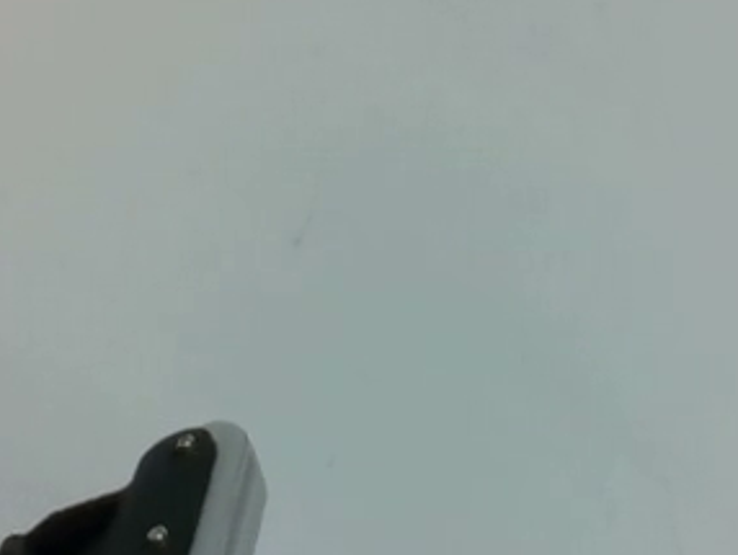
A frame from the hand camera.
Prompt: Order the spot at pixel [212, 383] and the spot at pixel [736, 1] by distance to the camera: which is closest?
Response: spot at pixel [736, 1]

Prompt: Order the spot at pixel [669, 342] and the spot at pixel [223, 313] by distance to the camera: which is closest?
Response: spot at pixel [669, 342]

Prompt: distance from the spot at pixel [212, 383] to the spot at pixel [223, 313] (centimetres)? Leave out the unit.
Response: 2.5

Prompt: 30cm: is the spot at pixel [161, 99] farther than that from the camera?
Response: Yes.

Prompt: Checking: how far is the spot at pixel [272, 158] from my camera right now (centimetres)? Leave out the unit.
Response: 51.1

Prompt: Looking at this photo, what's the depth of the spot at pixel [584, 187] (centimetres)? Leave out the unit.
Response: 46.5

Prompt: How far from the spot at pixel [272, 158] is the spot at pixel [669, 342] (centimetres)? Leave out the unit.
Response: 14.3

